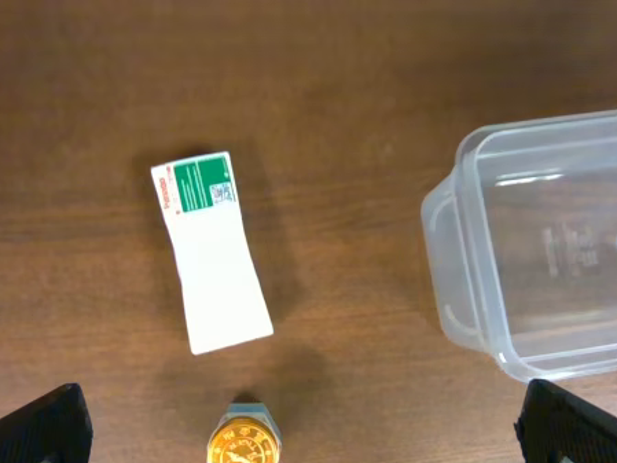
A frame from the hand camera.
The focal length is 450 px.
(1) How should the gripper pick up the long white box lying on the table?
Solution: Grip it gently across its narrow width so the box isn't crushed.
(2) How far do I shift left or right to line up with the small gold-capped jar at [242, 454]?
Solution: Left 36 millimetres
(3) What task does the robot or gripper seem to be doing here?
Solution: Possibly putting small items into a container
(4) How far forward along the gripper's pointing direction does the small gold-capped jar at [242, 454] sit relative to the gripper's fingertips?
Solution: About 95 millimetres
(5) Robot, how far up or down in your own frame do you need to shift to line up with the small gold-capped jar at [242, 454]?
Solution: Down 132 millimetres
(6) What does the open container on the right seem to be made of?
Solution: Clear plastic
